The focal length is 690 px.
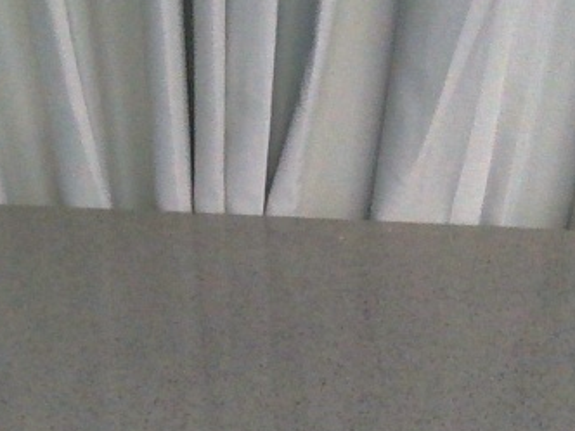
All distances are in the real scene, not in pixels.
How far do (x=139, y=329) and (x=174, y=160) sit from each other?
212 mm

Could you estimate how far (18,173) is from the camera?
719mm

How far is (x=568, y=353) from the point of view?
498 millimetres

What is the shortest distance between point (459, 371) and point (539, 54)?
0.946ft

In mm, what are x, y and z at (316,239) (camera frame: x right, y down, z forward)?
(26, 23, 648)

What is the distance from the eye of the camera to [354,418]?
430 mm

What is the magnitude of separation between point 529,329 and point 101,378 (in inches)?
12.40

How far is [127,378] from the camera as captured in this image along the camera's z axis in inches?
18.04

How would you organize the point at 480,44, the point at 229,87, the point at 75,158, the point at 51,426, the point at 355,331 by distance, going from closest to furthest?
the point at 51,426
the point at 355,331
the point at 480,44
the point at 229,87
the point at 75,158

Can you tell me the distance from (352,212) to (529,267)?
0.177 metres

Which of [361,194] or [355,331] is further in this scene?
[361,194]

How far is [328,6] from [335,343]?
10.88 inches

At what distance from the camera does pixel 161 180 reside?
2.249ft

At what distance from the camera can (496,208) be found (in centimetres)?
67.3

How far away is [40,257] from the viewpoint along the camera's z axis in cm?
60.9

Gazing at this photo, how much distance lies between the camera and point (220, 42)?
61.0 cm

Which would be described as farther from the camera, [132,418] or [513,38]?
[513,38]

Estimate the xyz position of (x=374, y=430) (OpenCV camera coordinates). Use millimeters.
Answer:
(54, 133, 421)

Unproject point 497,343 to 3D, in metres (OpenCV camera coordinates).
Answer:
(0.152, 0.094, 0.508)

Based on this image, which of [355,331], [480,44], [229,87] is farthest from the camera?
[229,87]

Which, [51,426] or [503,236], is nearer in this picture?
[51,426]

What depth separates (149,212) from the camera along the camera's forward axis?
2.271 ft

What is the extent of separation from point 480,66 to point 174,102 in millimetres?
266
